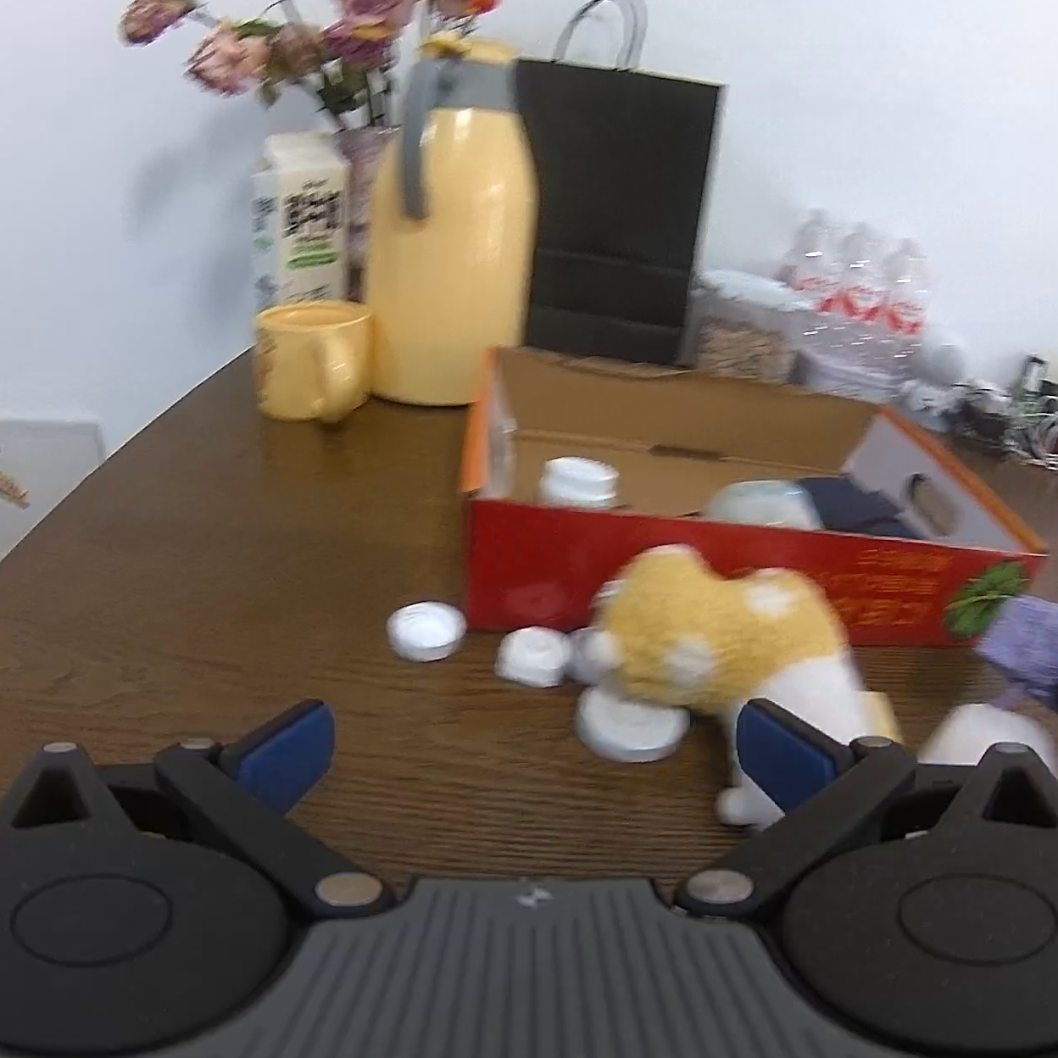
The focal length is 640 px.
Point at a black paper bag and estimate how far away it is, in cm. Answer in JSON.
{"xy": [623, 144], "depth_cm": 51.8}
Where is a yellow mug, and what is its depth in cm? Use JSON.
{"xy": [312, 359], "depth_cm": 43.8}
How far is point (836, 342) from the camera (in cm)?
66.1
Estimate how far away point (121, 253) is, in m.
0.66
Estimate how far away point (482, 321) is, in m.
0.49
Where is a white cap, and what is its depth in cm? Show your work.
Pixel: (425, 631)
Endpoints: (387, 632), (464, 632)
Size in pixels = 464 - 387 = 77 px
Physical size ≈ 3.3 cm
Distance from the camera = focal length · physical size / size in pixels = 640 · 3.3 / 77 = 27.4 cm
